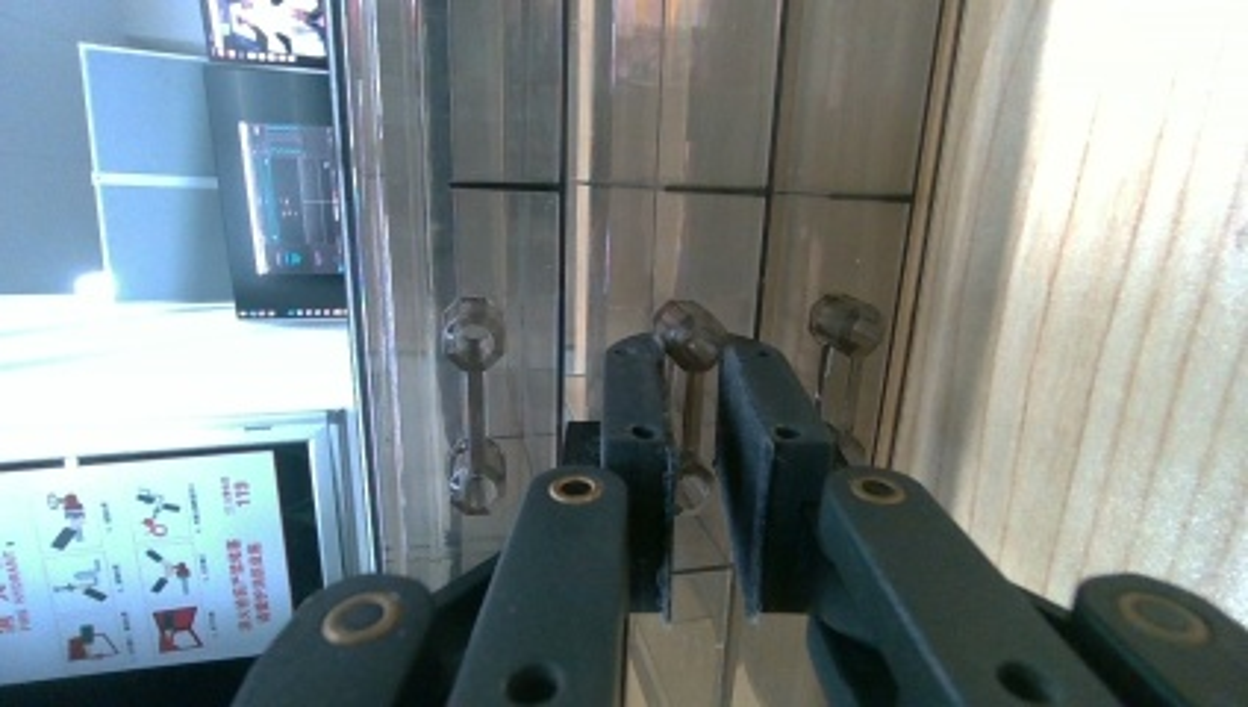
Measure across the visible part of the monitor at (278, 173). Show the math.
Real span: about 64.0 cm
Edge pixels: (265, 67), (296, 316)
Span in pixels = sqrt((296 - 265)^2 + (316 - 67)^2) = 251 px
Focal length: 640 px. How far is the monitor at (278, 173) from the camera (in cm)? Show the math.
Distance = focal length * real span / span in pixels = 640 * 64.0 / 251 = 163.2 cm
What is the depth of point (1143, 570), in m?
0.089
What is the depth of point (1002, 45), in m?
0.107
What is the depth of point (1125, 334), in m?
0.090
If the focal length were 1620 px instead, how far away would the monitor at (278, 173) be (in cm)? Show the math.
Distance = focal length * real span / span in pixels = 1620 * 64.0 / 251 = 413.1 cm
